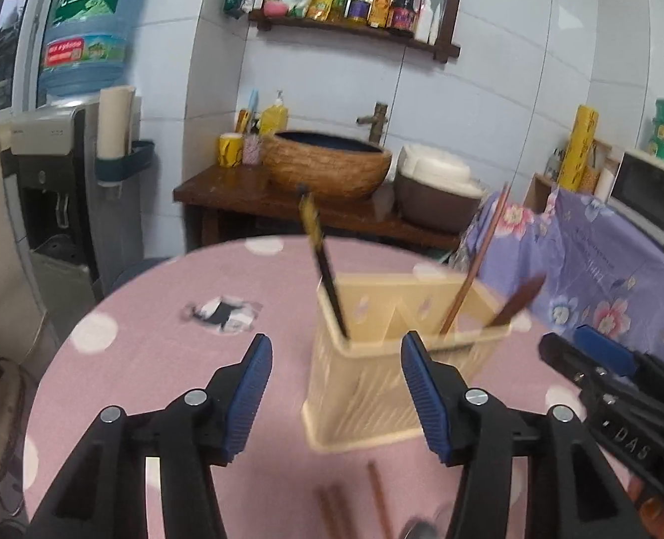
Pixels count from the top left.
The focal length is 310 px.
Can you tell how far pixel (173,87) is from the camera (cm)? 63.7
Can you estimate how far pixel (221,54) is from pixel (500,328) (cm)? 102.4
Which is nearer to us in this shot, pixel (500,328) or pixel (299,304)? pixel (500,328)
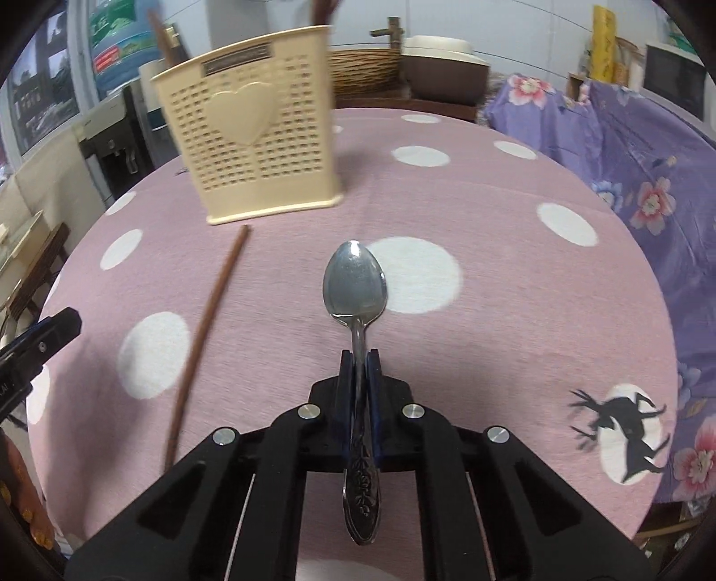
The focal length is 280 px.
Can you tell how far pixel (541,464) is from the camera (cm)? 4.8
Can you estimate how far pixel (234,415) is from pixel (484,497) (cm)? 11.8
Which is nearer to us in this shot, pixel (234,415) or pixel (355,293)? pixel (234,415)
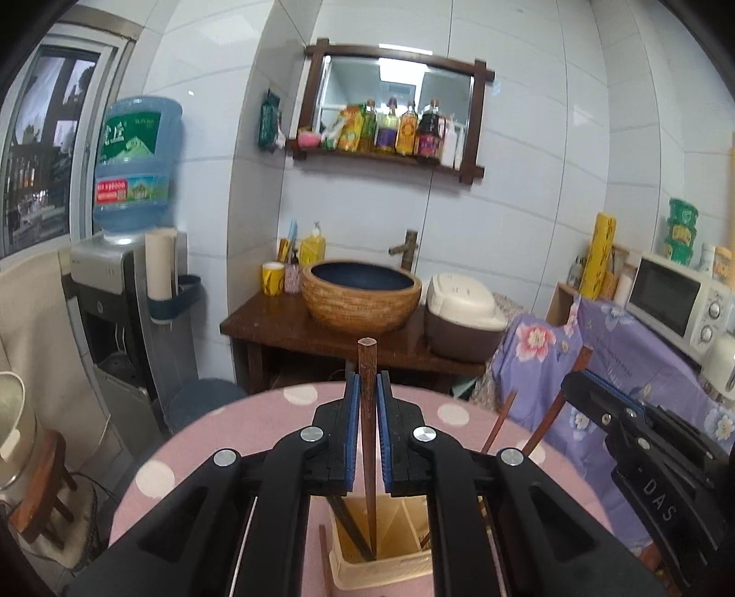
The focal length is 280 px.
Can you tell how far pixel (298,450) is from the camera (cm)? 7.0
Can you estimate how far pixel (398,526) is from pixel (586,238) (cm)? 139.4
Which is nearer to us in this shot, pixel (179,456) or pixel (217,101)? pixel (179,456)
